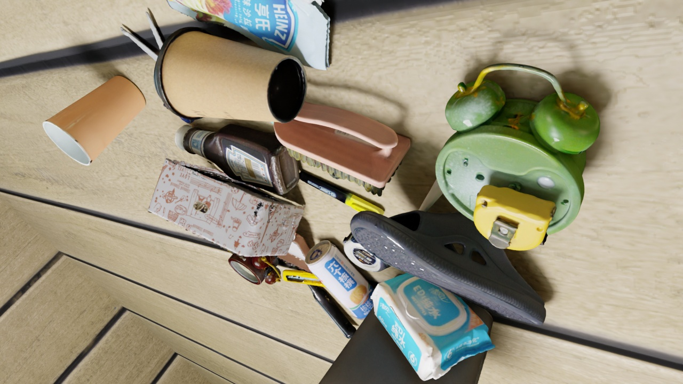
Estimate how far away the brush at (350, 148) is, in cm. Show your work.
Edge pixels: (273, 124), (393, 174)
Real size parallel to the image plane ≈ 13.3 cm
Size in pixels = √((393 − 273)² + (174 − 124)²) = 130 px
Focal length ≈ 490 px
Distance = focal length × real size / size in pixels = 490 × 13.3 / 130 = 50.1 cm
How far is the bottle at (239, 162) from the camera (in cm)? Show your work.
Edge pixels: (177, 130), (299, 172)
Real size parallel to the image plane ≈ 17.3 cm
Size in pixels = √((299 − 177)² + (172 − 130)²) = 129 px
Distance = focal length × real size / size in pixels = 490 × 17.3 / 129 = 65.7 cm
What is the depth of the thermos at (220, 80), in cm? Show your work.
Edge pixels: (154, 64), (301, 108)
Real size parallel to the image plane ≈ 14.9 cm
Size in pixels = √((301 − 154)² + (108 − 64)²) = 153 px
Distance = focal length × real size / size in pixels = 490 × 14.9 / 153 = 47.7 cm
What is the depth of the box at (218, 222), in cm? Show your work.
Edge pixels: (156, 184), (308, 247)
Real size parallel to the image plane ≈ 24.8 cm
Size in pixels = √((308 − 156)² + (247 − 184)²) = 165 px
Distance = focal length × real size / size in pixels = 490 × 24.8 / 165 = 73.6 cm
